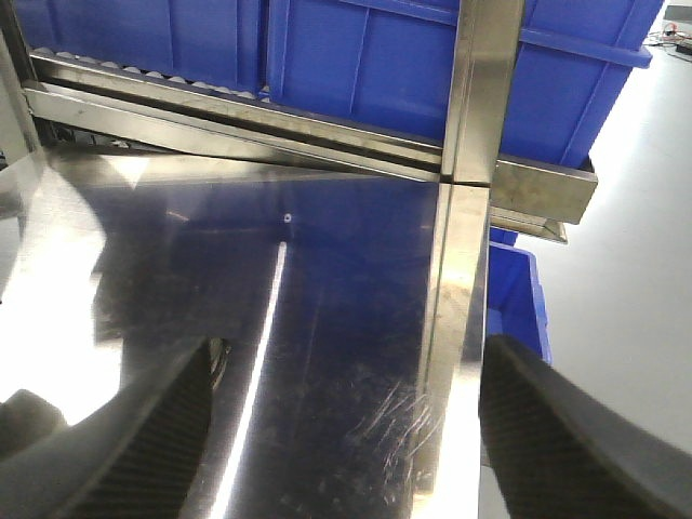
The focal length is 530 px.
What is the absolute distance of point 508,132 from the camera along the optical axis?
708 mm

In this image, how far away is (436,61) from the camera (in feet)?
2.201

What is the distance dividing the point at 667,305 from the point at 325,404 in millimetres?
1510

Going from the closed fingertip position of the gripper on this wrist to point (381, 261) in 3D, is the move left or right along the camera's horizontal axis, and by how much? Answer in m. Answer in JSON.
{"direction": "right", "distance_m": 0.034}

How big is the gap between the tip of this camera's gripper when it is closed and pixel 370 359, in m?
0.313

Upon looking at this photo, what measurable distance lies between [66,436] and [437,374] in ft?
1.180

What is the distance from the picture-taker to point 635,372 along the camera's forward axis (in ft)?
4.497

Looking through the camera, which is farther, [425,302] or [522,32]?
[522,32]

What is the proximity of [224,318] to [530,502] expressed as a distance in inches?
15.63

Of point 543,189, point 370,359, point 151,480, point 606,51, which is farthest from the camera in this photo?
point 543,189

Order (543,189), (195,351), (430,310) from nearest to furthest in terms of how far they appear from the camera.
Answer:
(195,351) → (430,310) → (543,189)

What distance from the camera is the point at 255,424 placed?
378mm

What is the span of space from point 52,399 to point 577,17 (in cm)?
64.5

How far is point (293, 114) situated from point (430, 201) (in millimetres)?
227

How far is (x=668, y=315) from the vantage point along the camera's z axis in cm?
154.1

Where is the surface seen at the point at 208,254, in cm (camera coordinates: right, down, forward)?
(-14.0, 1.3, 53.9)

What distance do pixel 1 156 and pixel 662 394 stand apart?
1467mm

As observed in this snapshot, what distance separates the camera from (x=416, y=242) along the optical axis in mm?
558

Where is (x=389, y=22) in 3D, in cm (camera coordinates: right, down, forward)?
(5.2, -26.9, 65.9)

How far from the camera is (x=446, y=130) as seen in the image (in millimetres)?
633

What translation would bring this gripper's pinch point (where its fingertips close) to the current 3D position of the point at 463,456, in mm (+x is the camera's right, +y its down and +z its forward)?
(76, 112, 236)

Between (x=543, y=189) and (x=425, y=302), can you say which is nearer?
(x=425, y=302)

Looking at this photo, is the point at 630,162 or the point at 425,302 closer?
the point at 425,302

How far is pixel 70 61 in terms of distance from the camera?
2.497 ft

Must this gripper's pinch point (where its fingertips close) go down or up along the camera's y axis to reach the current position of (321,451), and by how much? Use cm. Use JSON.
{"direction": "down", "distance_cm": 11.0}

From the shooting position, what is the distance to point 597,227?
1890 millimetres

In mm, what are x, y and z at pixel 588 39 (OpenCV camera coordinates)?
(280, -235, 629)
